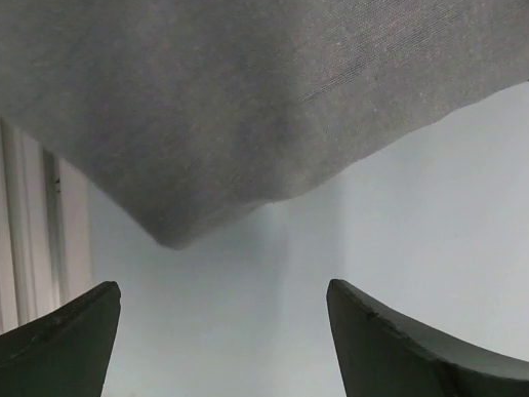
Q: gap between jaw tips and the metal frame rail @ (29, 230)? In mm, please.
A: 102
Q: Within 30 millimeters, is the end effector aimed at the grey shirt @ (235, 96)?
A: No
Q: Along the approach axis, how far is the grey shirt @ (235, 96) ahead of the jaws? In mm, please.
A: 23
